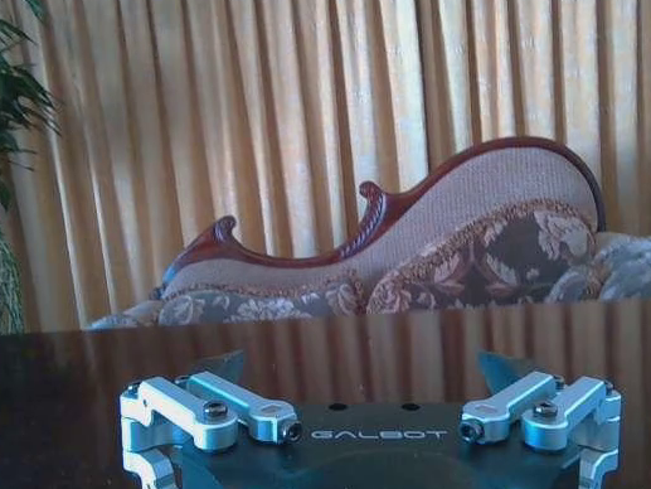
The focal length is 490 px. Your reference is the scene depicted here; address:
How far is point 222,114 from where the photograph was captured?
2.392 meters

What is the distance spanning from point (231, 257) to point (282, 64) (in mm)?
1003

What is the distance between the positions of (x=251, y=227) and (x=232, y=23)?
971 millimetres

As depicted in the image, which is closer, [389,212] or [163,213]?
[389,212]

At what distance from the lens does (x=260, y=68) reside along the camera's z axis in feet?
7.691

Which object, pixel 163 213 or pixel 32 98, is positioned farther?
pixel 163 213

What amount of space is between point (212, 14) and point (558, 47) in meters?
1.601

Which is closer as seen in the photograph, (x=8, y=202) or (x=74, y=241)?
(x=8, y=202)

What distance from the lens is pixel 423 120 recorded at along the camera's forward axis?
220.8cm

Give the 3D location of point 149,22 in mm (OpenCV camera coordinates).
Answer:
(-849, -1073, 2392)

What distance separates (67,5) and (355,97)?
4.907 ft

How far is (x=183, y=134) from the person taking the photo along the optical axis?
244.8cm

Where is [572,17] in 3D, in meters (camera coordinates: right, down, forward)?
(1.090, -1.005, 2.137)

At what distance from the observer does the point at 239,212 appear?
2426 millimetres

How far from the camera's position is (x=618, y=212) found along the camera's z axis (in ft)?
7.246

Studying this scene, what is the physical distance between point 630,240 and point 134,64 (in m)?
2.270

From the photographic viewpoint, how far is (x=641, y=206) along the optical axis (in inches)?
86.21

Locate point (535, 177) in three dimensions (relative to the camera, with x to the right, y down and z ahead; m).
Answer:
(0.715, -0.229, 1.655)

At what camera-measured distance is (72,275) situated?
8.572 ft

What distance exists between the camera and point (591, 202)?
166.2 cm

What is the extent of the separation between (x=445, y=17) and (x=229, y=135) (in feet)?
3.712
